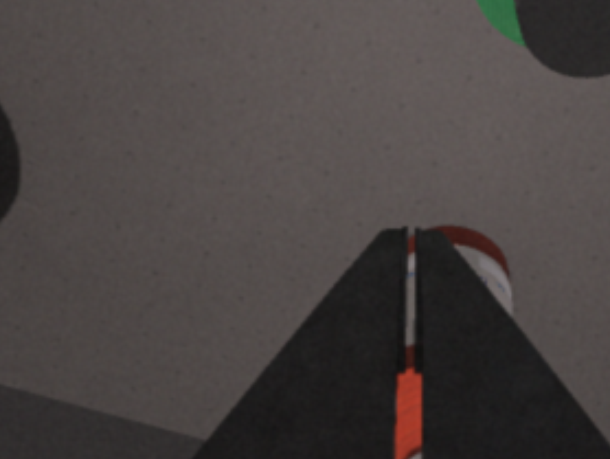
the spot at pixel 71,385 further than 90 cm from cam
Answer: No.
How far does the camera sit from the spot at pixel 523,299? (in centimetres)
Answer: 33.7 cm.
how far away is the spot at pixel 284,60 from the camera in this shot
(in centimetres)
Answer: 28.6 cm.
